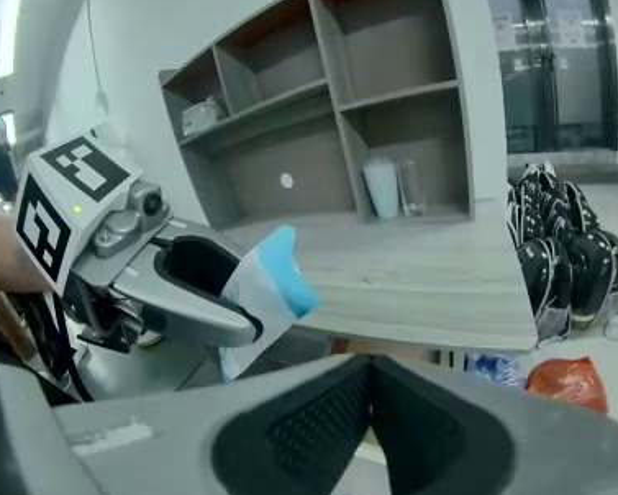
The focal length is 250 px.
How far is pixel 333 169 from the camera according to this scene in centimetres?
69.8

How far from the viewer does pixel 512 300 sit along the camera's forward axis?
234 mm

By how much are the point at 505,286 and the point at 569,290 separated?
0.79 meters

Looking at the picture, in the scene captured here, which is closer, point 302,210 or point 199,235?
point 199,235

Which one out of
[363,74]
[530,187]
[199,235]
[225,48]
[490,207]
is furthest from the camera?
[530,187]

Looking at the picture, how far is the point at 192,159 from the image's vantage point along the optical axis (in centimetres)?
87.4

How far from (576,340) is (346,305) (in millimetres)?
1117

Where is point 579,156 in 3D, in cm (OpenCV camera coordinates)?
(303.3, -104.3, 165.9)

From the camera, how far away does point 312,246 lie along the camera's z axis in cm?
57.6

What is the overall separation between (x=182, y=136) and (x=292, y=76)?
0.46 meters

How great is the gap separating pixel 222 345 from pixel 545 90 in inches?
139.91

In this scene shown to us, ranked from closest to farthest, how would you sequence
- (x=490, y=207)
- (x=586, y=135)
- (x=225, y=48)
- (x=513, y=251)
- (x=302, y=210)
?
1. (x=513, y=251)
2. (x=490, y=207)
3. (x=225, y=48)
4. (x=302, y=210)
5. (x=586, y=135)

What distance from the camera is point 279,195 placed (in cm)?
86.3

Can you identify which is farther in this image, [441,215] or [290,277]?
[441,215]

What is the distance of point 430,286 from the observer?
32.2 centimetres

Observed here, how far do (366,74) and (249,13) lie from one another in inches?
16.61

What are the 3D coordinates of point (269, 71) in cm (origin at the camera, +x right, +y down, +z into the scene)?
(-13.8, -50.4, 64.1)

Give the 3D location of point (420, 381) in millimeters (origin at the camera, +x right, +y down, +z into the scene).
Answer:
(39, 51, 81)

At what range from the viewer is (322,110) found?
61.3 cm

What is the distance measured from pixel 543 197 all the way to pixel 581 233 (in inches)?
25.59

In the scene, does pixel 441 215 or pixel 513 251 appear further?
pixel 441 215

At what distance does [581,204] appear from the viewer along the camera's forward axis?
77.8 cm

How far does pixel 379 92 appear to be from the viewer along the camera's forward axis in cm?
51.6
